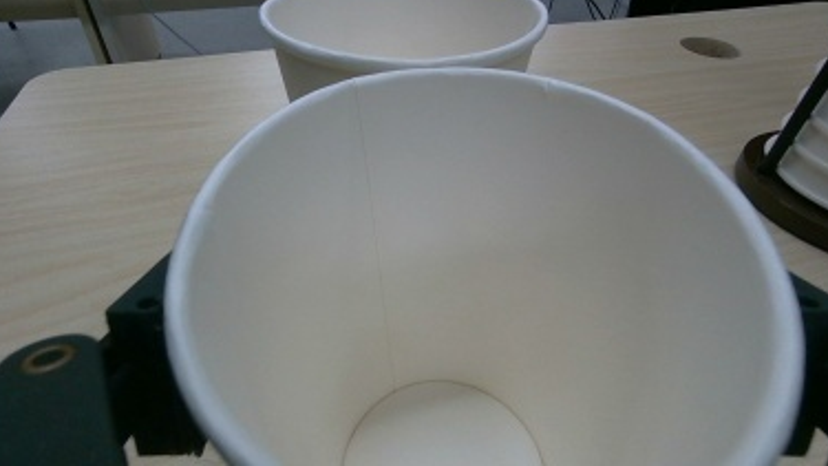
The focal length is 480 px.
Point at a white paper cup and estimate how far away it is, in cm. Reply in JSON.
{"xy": [471, 301], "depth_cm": 13.3}
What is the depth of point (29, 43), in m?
2.006
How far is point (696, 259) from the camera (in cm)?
7.6
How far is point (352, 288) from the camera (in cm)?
11.6
